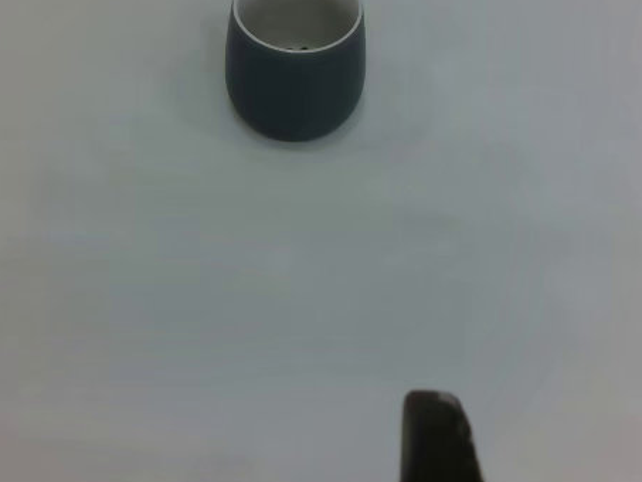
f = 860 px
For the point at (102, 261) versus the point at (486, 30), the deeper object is the point at (486, 30).
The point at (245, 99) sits 57.3 cm from the camera.
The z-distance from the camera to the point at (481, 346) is 52.0 cm.
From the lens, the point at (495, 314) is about 53.1 cm away.
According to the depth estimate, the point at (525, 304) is 53.5 cm from the camera.
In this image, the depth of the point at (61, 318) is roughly 51.7 cm.
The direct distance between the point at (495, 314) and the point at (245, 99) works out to 21.3 cm.
